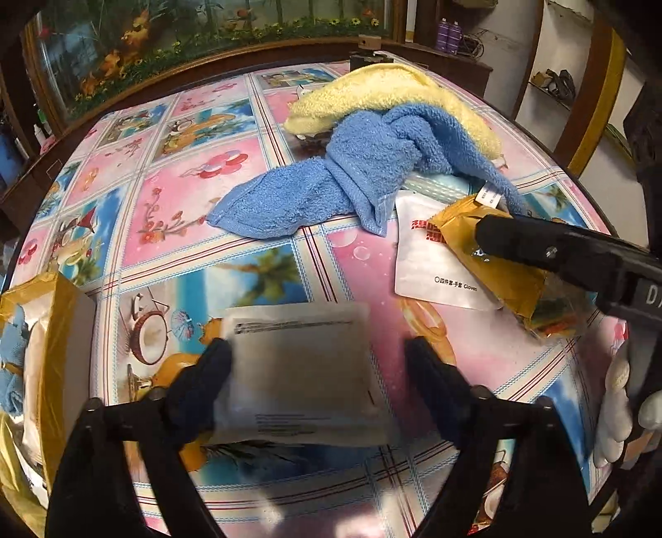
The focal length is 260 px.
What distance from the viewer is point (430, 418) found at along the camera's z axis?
0.098 metres

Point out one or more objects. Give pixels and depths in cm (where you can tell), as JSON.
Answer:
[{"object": "crumpled blue towel", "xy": [331, 190], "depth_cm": 15.0}, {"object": "flat white packet", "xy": [298, 364], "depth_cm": 11.5}, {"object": "white glove pouch", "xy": [422, 265], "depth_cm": 13.2}, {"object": "yellow box", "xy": [53, 331]}, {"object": "rolled yellow towel", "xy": [384, 99], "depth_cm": 13.0}]

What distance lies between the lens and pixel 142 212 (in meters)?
0.179

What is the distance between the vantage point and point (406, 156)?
0.134 m

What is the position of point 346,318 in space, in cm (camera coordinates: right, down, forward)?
(1.5, 2.4, 12.7)

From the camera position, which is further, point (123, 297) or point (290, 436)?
point (123, 297)

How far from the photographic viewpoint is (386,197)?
0.472ft

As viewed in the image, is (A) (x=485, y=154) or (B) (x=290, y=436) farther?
(A) (x=485, y=154)

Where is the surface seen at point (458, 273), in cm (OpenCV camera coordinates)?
(8.0, 0.1, 13.0)

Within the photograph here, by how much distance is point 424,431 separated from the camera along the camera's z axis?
0.311 ft

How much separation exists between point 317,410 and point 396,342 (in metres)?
0.051

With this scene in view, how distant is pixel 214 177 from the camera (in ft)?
0.637

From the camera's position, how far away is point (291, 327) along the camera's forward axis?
0.411 feet

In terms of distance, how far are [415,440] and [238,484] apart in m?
0.085

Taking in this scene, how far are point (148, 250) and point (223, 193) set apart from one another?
7.2cm

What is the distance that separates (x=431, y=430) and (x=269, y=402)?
7.8cm

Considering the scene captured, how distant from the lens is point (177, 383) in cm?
7.5
